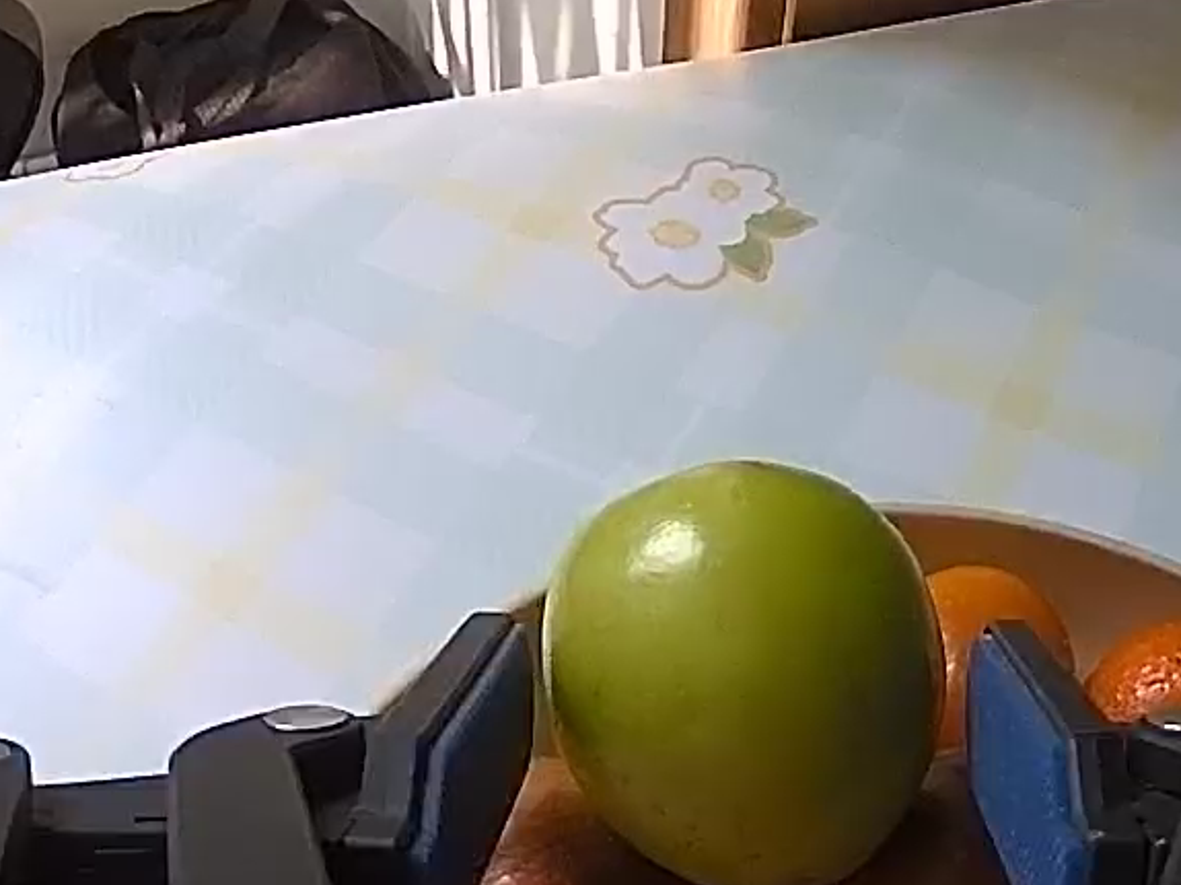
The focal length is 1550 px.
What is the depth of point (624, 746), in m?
0.154
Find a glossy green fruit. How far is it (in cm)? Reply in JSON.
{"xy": [739, 678], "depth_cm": 15.0}
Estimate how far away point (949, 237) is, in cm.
33.1
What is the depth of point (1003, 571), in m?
0.237
